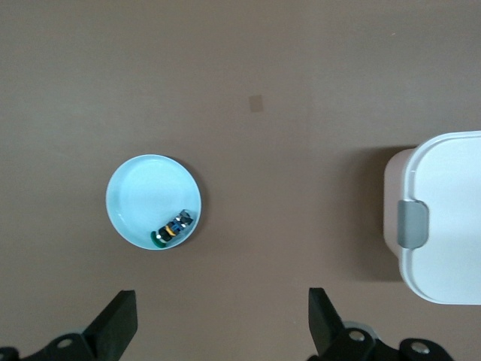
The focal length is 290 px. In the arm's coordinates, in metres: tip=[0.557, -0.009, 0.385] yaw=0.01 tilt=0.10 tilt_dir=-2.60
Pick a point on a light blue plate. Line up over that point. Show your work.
Light blue plate: pixel (151, 187)
Spot straight below the gripper: (255, 187)
Error right in the image ≈ -0.203 m
Error up in the image ≈ 0.002 m
Image right, in the arm's axes = (cos(yaw), sin(yaw)) = (cos(0.01), sin(0.01)) = (1.000, 0.010)
Image up, in the arm's axes = (-sin(yaw), cos(yaw)) = (-0.010, 1.000)
Move = error right * image right + error up * image up = -0.203 * (1.000, 0.010) + 0.002 * (-0.010, 1.000) = (-0.203, 0.000) m
Target = tip + move = (0.557, -0.009) + (-0.203, 0.000) = (0.354, -0.009) m
Distance to move = sqrt((-0.203)^2 + 0.000^2) = 0.203 m
Lined up before the move (within 0.02 m)? 0.203 >= 0.02, so no
